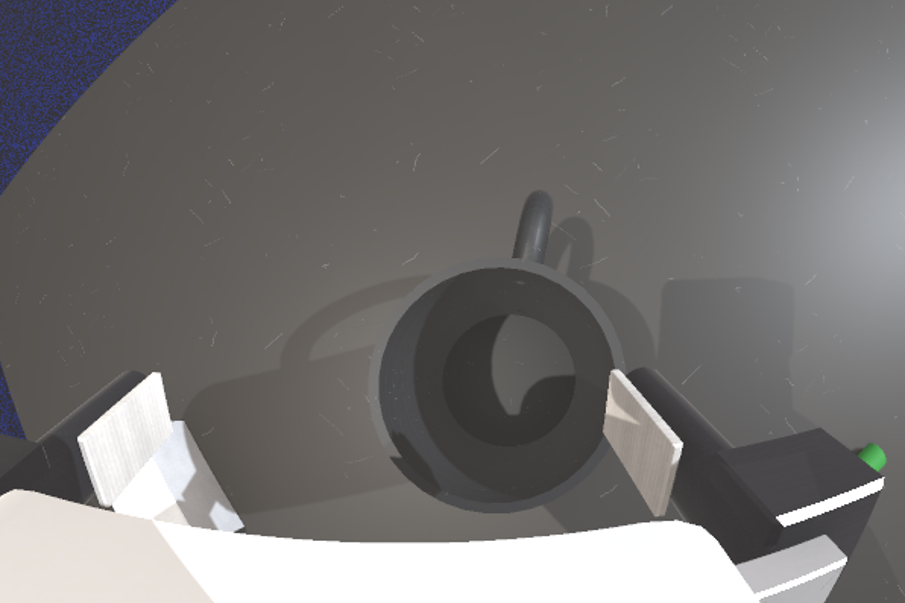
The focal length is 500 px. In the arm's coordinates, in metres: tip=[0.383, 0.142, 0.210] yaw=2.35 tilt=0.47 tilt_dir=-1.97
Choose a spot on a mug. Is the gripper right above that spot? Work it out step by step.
Mug: at (495, 378)
Spot straight below the gripper: (466, 390)
Error right in the picture ~ 0.014 m
Error up in the picture ~ 0.006 m
Picture right, in the arm's axes = (cos(yaw), sin(yaw)) = (cos(2.35), sin(2.35)) = (-0.703, 0.711)
Picture up, in the arm's axes = (-sin(yaw), cos(yaw)) = (-0.711, -0.703)
Move = error right * picture right + error up * picture up = 0.014 * (-0.703, 0.711) + 0.006 * (-0.711, -0.703) = (-0.014, 0.006) m
Target = tip + move = (0.383, 0.142) + (-0.014, 0.006) = (0.369, 0.148) m
Length of the move = sqrt((-0.014)**2 + 0.006**2) = 0.015 m
Lined up (within 0.02 m)? 0.015 < 0.02, so yes
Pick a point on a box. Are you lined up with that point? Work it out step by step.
Box: at (178, 488)
Spot straight below the gripper: (466, 390)
Error right in the picture ~ -0.145 m
Error up in the picture ~ -0.055 m
Picture right, in the arm's axes = (cos(yaw), sin(yaw)) = (cos(2.35), sin(2.35)) = (-0.703, 0.711)
Picture up, in the arm's axes = (-sin(yaw), cos(yaw)) = (-0.711, -0.703)
Move = error right * picture right + error up * picture up = -0.145 * (-0.703, 0.711) + (-0.055) * (-0.711, -0.703) = (0.141, -0.064) m
Target = tip + move = (0.383, 0.142) + (0.141, -0.064) = (0.524, 0.078) m
Length of the move = sqrt(0.141**2 + (-0.064)**2) = 0.155 m
Lined up (within 0.02 m)? 0.155 >= 0.02, so no
